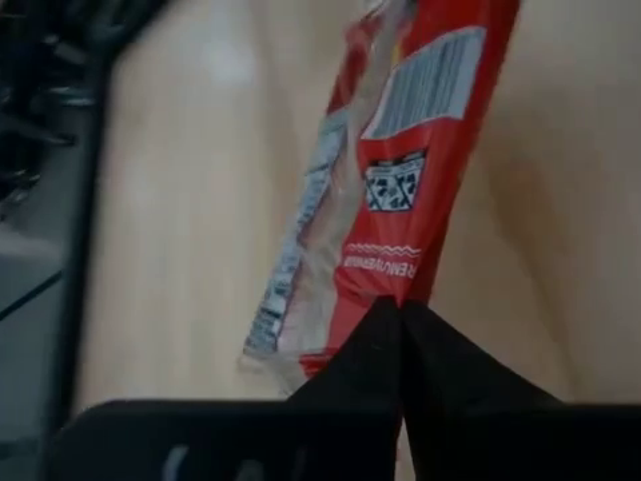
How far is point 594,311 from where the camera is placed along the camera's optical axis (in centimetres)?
15.1

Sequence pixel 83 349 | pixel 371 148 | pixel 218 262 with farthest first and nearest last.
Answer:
1. pixel 83 349
2. pixel 218 262
3. pixel 371 148

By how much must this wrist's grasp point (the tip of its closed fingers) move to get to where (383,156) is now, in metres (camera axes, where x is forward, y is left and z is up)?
(0.019, 0.002, 0.045)

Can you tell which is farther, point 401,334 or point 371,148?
point 371,148

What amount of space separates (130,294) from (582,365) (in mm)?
335

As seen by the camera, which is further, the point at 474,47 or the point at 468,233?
the point at 468,233

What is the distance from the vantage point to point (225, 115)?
35.7 cm

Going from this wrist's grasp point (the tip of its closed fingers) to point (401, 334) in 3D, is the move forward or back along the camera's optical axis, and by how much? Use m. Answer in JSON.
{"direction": "back", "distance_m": 0.026}

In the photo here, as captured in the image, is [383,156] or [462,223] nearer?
[383,156]

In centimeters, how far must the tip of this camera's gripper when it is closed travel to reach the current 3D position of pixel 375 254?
1.9

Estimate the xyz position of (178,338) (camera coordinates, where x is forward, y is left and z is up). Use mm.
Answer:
(312, 98, -69)

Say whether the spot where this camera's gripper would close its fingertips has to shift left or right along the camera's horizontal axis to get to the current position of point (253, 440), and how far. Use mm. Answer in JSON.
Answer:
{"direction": "left", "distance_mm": 26}

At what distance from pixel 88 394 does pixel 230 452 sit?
1.277ft

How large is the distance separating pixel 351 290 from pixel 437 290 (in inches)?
3.45

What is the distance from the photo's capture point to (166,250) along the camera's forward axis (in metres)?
0.356

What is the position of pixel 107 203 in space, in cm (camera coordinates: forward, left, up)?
(45.2, 21.0, 3.7)

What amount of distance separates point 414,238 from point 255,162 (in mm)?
224

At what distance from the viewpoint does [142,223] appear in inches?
15.50

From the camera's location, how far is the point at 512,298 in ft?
0.565

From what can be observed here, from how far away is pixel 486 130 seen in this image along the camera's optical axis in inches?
7.86

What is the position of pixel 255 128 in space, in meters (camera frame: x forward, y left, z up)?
(0.324, 0.047, 0.082)

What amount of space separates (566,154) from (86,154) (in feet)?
1.662

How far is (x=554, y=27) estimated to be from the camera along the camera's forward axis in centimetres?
19.0

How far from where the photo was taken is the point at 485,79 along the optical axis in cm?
10.8

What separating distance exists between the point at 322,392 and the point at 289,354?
8.2cm

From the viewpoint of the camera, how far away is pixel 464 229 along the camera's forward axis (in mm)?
194

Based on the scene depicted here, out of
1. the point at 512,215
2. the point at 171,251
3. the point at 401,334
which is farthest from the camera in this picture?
the point at 171,251
